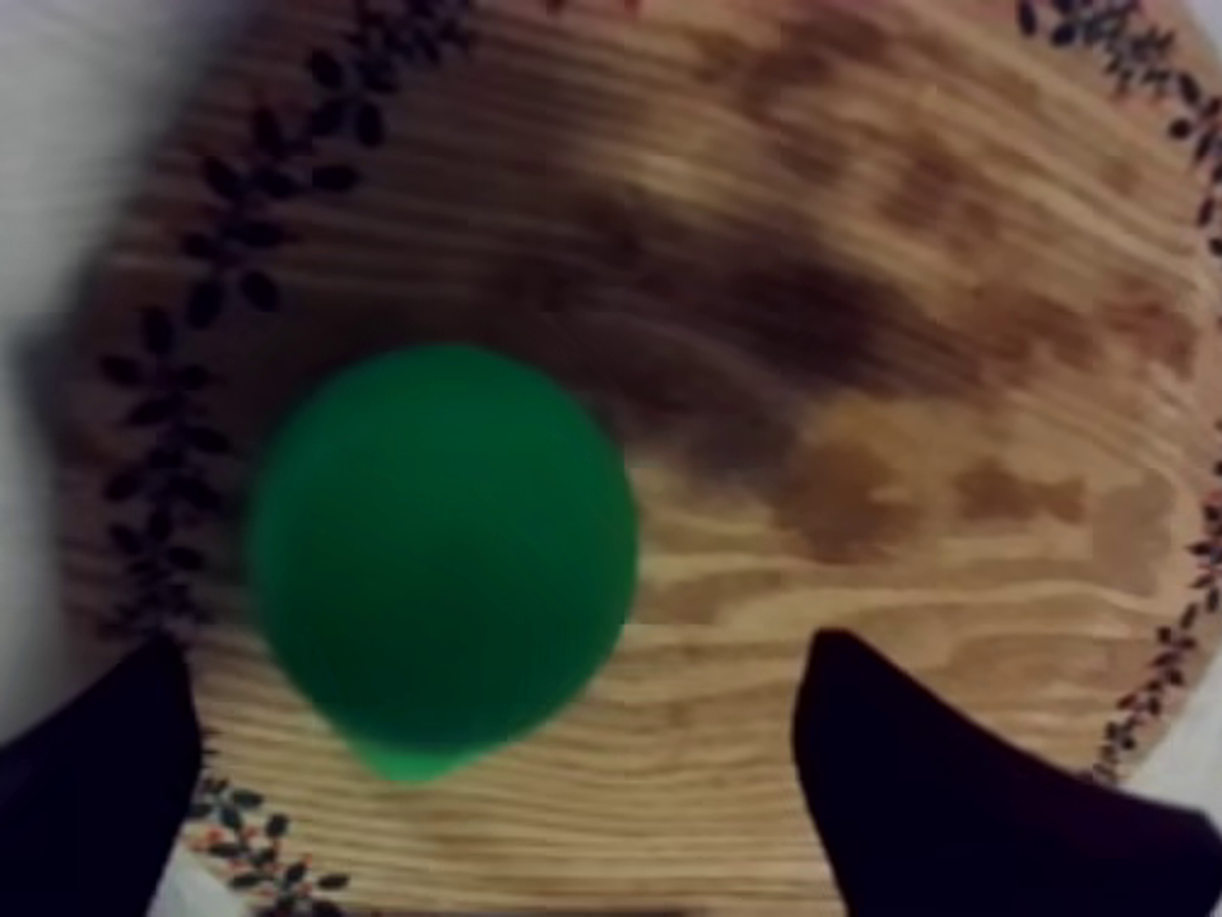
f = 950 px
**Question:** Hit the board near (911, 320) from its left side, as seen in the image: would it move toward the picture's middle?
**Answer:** no

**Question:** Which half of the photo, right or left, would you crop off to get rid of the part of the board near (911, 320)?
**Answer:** right

